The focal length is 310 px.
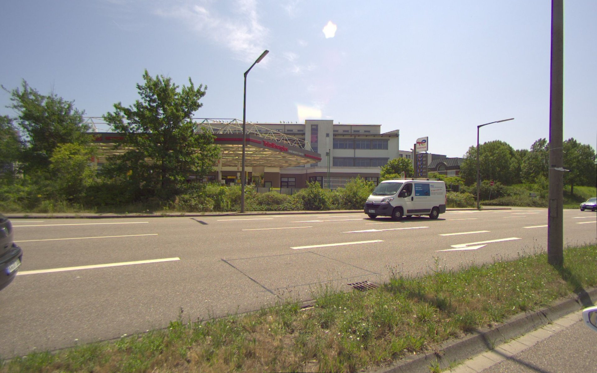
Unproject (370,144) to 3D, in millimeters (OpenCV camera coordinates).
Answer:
(15540, -9506, 68012)

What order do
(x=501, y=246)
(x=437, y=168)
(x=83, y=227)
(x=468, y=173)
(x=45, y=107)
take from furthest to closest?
(x=437, y=168)
(x=468, y=173)
(x=45, y=107)
(x=83, y=227)
(x=501, y=246)

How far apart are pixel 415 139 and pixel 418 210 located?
1700 cm

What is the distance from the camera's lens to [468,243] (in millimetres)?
8602

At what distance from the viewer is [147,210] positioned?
55.5 feet

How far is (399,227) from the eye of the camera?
12.3 meters

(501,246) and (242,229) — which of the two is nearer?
(501,246)

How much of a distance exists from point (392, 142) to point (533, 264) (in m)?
65.5

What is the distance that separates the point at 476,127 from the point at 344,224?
91.3 ft

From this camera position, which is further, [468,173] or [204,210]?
[468,173]

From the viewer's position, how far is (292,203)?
74.1ft

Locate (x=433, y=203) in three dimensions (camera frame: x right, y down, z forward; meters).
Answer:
(7.62, 0.82, 17.58)

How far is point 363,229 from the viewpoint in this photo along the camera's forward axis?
11284mm

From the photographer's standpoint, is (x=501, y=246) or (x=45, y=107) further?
(x=45, y=107)

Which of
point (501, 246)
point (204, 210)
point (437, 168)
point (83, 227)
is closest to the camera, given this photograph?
point (501, 246)

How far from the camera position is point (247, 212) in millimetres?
19058

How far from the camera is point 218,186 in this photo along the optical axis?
20577 mm

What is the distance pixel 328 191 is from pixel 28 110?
21339 millimetres

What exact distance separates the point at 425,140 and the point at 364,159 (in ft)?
122

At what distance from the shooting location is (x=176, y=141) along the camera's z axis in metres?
22.7

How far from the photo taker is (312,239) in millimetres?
8816

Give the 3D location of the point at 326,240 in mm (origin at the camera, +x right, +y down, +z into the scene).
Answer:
(686, 1366, 8355)

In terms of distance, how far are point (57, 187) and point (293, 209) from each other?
14784 mm
